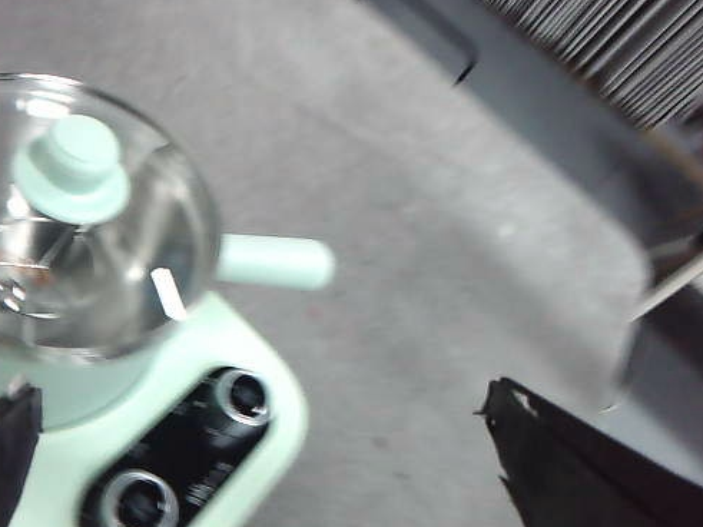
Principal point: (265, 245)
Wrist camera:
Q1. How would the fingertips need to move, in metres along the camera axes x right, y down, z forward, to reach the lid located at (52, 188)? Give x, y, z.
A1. (-0.091, -0.054, 0.152)

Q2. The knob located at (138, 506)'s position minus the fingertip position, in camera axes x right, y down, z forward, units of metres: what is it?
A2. (-0.060, 0.092, 0.181)

